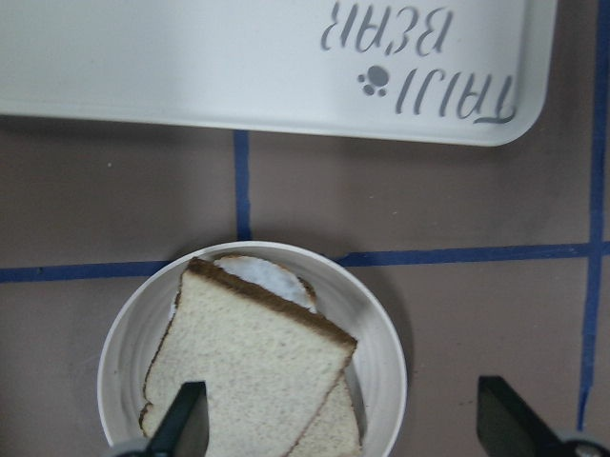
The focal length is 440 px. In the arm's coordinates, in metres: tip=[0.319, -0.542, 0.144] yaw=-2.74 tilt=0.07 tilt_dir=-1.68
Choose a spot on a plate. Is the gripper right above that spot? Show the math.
Plate: pixel (376, 375)
Spot straight below the gripper: (321, 316)
Error right in the picture ≈ 0.039 m
Error up in the picture ≈ -0.051 m
Picture right, in the arm's axes = (cos(yaw), sin(yaw)) = (cos(-2.74), sin(-2.74)) = (-0.920, -0.391)
Picture up, in the arm's axes = (-sin(yaw), cos(yaw)) = (0.391, -0.920)
Move = error right × picture right + error up × picture up = 0.039 × (-0.920, -0.391) + (-0.051) × (0.391, -0.920) = (-0.056, 0.032) m
Target = tip + move = (0.319, -0.542) + (-0.056, 0.032) = (0.263, -0.510) m
Distance to move = √((-0.056)² + 0.032²) = 0.064 m
Lined up (within 0.02 m)? 0.064 ≥ 0.02, so no
